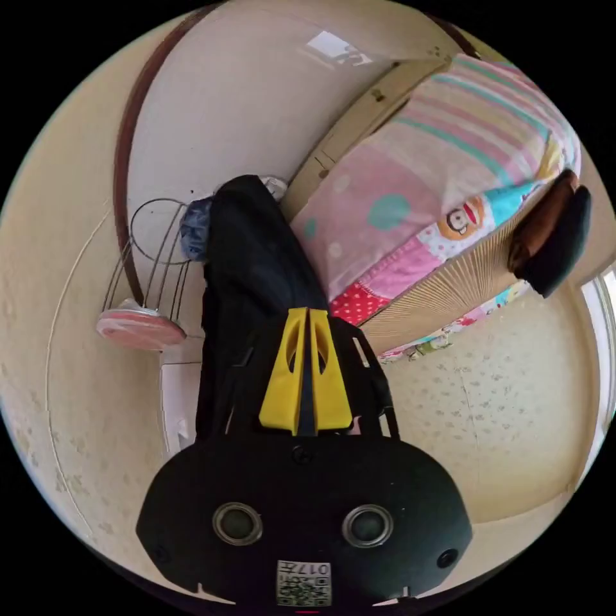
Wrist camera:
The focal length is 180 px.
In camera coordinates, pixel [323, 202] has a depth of 11.8 inches.
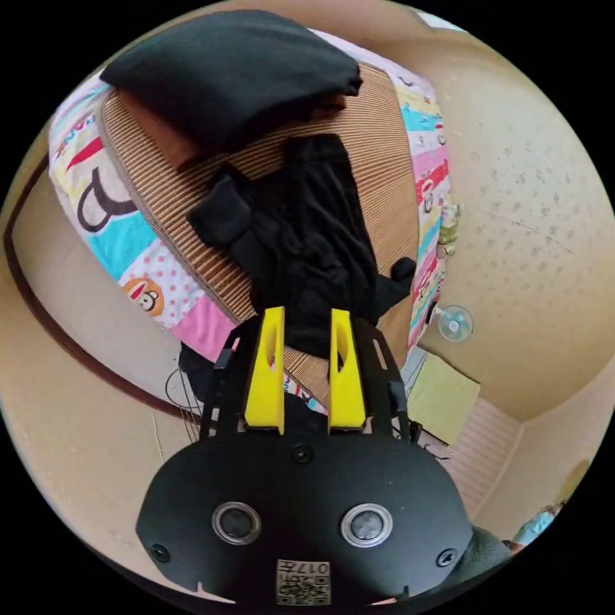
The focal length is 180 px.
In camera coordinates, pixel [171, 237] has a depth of 6.8 inches.
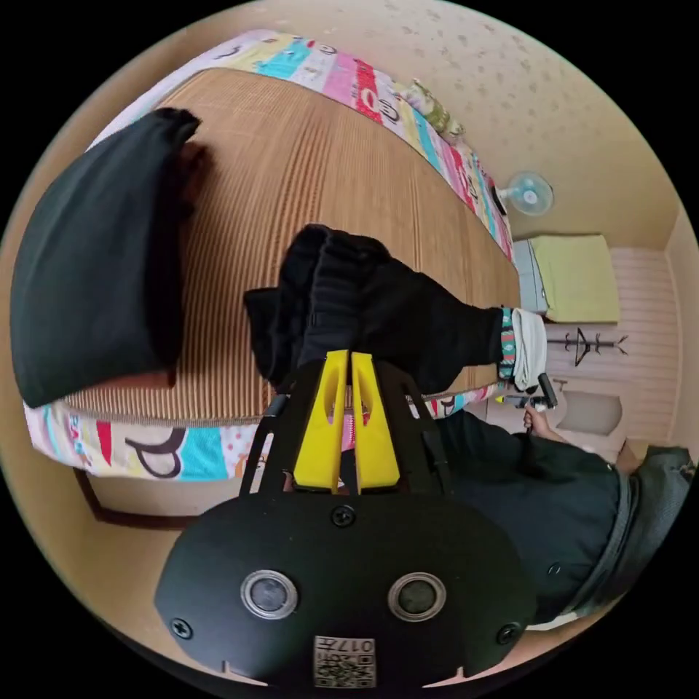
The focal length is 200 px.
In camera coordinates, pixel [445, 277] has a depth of 18.2 inches.
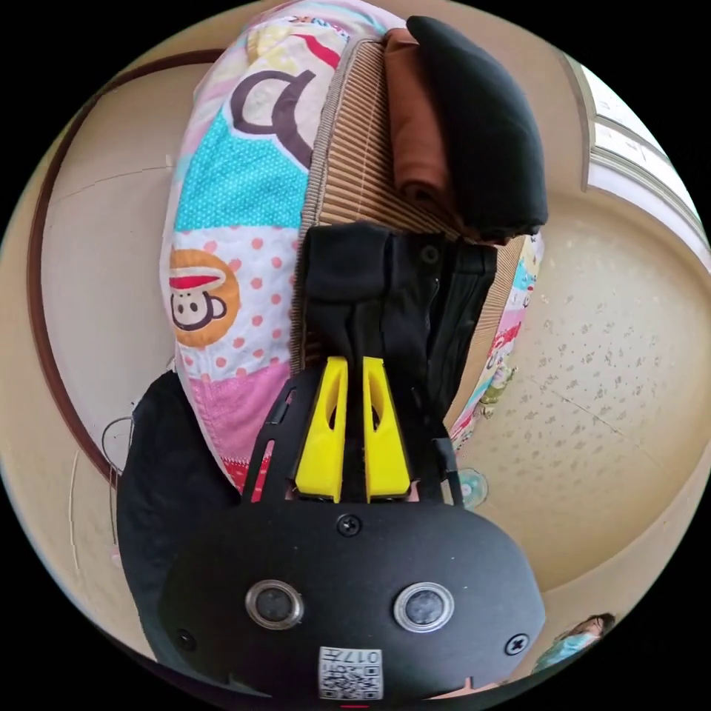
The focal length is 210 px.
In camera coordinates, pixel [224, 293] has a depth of 4.6 inches.
